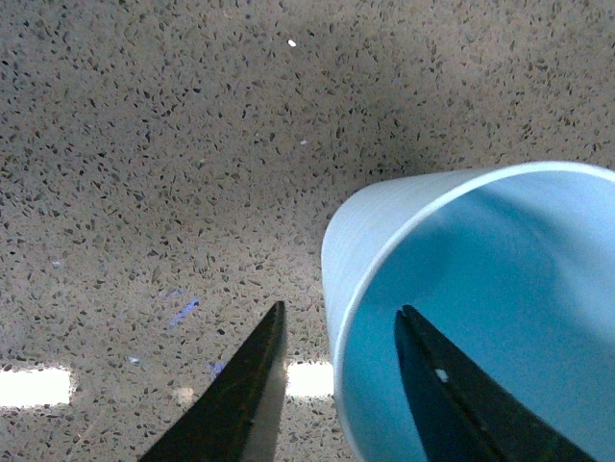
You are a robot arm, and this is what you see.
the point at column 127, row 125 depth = 5 inches
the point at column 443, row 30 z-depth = 6 inches
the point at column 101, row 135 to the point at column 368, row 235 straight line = 4 inches
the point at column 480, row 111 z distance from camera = 6 inches
